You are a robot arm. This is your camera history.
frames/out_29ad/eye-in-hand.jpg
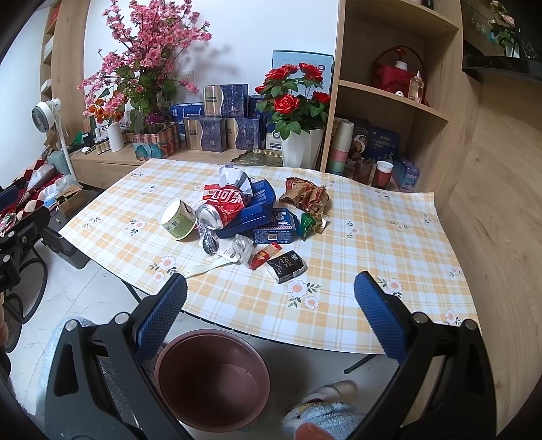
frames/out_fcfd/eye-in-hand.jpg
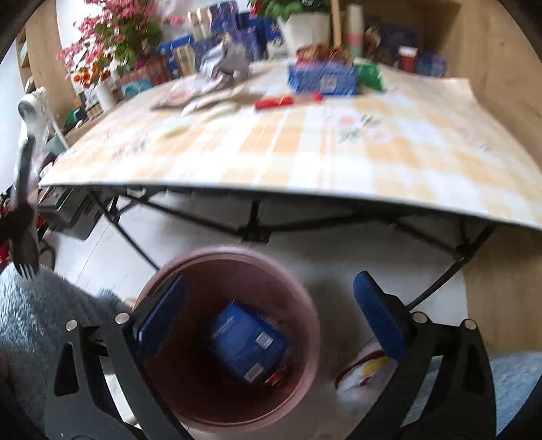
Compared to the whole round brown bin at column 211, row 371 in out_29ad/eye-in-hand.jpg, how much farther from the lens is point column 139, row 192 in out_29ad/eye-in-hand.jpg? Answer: 7.9 centimetres.
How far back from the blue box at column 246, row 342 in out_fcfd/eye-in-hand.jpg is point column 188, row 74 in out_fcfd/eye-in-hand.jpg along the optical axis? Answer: 37.7 centimetres.
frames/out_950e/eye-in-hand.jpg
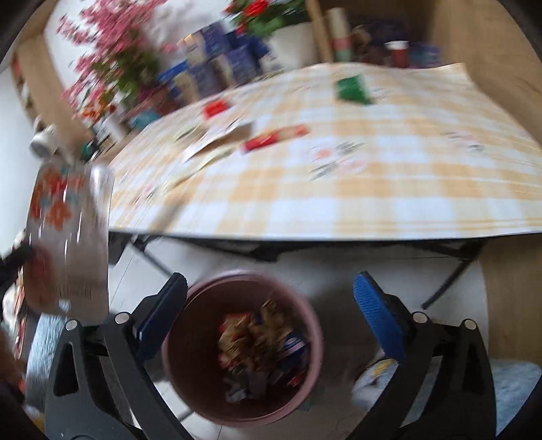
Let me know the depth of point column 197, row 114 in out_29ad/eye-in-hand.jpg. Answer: 96.4 centimetres.
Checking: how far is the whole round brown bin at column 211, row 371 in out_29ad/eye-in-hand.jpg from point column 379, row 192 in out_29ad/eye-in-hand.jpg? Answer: 84.0 centimetres.
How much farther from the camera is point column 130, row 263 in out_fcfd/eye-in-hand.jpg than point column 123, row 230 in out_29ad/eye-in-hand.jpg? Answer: 24.0 centimetres.
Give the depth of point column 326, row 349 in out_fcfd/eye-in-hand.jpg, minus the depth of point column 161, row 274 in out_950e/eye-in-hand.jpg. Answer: -36.3 centimetres.
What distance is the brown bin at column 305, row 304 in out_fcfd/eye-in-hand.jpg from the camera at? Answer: 22.5 centimetres.
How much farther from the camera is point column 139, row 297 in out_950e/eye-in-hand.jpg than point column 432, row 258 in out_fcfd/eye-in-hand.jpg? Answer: 22.1 centimetres.
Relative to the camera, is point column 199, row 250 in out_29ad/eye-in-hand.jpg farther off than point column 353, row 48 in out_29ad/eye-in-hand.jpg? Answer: No.
